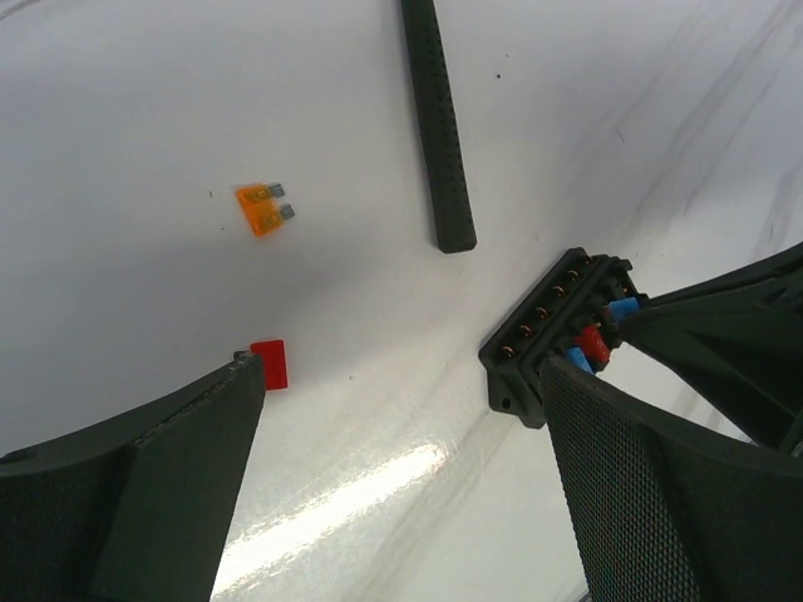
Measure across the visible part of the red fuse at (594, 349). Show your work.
Physical size ≈ 1.9 cm
Edges: (583, 329), (602, 363)
Apparent size = √((602 − 583)² + (363 − 329)²) = 39 px
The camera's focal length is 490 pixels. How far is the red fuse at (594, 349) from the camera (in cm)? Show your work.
Depth = focal length × physical size / apparent size = 490 × 1.9 / 39 = 23.9 cm
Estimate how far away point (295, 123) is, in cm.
20.2
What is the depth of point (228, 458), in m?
0.12
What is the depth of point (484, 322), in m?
0.25
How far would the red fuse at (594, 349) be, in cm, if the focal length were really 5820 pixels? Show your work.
Depth = focal length × physical size / apparent size = 5820 × 1.9 / 39 = 283.5 cm
